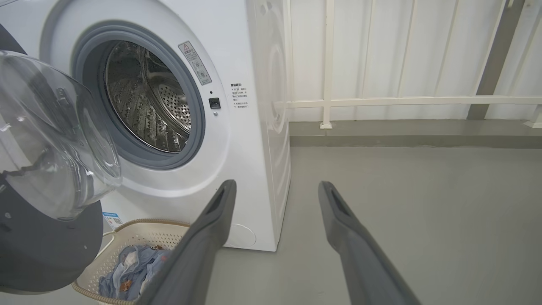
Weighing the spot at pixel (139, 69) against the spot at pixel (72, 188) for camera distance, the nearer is the spot at pixel (72, 188).
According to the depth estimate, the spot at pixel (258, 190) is 50.7 cm from the camera.
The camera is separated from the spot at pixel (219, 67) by 38.4 cm.
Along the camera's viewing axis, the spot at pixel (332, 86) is 124.9 cm out.
